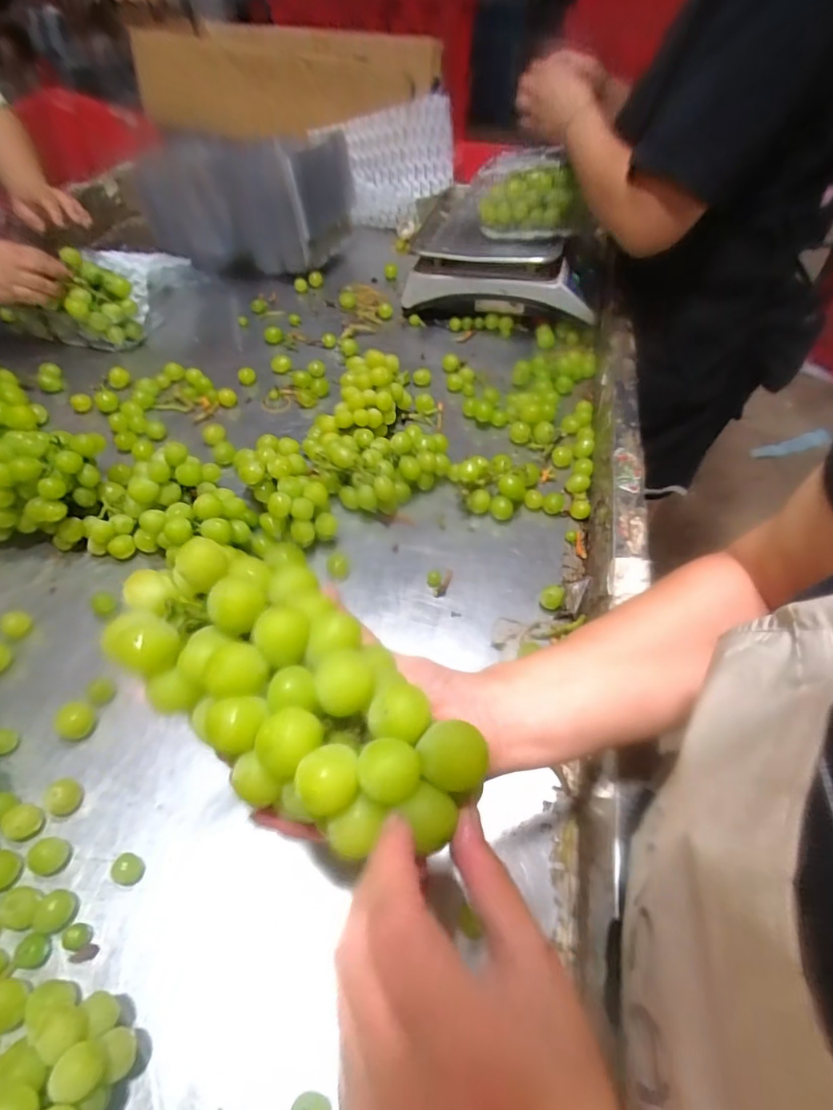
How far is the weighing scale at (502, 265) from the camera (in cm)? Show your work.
Edge pixels: (411, 247), (603, 261)
Real size: about 33.5 cm
Size in pixels = sqrt((603 - 411)^2 + (261 - 247)^2) = 193 px
Focal length: about 520 px
Depth = focal length * real size / size in pixels = 520 * 33.5 / 193 = 90.3 cm
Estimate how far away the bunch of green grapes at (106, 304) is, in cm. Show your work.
Edge pixels: (61, 249), (140, 341)
Real size: about 18.6 cm
Size in pixels = sqrt((140 - 61)^2 + (341 - 249)^2) = 121 px
Depth = focal length * real size / size in pixels = 520 * 18.6 / 121 = 79.9 cm
